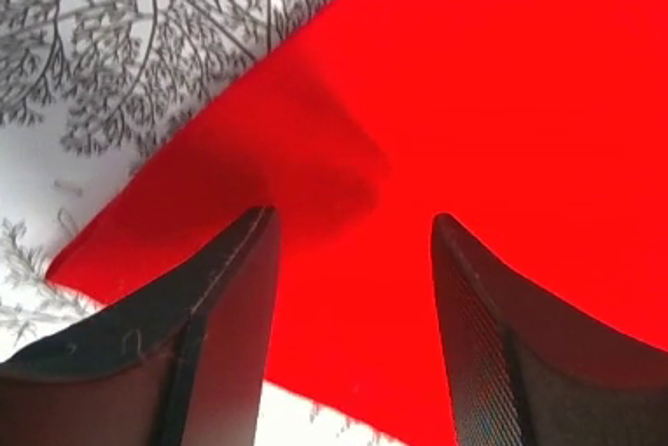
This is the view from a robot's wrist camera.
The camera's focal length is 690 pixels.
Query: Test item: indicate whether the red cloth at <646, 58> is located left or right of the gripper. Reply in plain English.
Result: Right for the red cloth at <646, 58>.
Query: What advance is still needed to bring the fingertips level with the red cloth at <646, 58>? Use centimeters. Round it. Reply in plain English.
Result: Something like 4 centimeters.
